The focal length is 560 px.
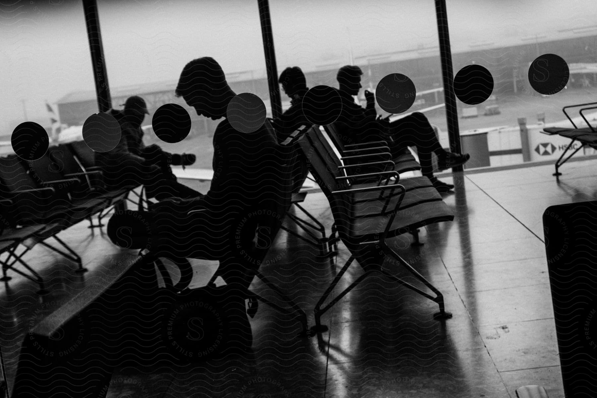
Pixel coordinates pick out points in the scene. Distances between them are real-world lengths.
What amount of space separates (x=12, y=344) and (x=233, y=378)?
112cm

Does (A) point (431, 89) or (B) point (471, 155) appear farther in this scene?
(B) point (471, 155)

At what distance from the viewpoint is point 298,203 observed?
183 inches

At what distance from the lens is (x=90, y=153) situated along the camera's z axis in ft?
14.5

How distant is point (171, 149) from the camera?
4.50 m

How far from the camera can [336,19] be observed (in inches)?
125

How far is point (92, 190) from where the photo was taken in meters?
4.13

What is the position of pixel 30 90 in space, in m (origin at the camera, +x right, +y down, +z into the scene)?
(-1.10, -0.45, 2.29)

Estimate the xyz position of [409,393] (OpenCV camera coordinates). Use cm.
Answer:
(34, 59, 169)

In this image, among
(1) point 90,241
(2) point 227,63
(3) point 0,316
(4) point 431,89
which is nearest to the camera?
(4) point 431,89

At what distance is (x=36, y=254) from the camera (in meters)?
3.84

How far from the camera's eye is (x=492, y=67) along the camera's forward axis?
1333mm

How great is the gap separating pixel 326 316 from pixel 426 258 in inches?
32.2

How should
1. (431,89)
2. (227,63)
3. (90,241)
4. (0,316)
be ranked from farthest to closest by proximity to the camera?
(90,241) > (227,63) > (0,316) > (431,89)

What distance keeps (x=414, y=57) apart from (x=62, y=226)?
2201 mm

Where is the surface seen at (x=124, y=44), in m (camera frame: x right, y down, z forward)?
(-1.13, -1.00, 3.61)

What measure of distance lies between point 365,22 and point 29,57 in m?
1.87

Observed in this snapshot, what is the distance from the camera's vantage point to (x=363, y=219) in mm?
2510

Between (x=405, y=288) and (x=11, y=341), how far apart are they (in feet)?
5.86

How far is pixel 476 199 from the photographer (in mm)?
3857

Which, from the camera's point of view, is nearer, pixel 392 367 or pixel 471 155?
pixel 392 367

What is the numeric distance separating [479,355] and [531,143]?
261 cm

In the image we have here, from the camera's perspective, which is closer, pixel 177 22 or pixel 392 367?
pixel 392 367
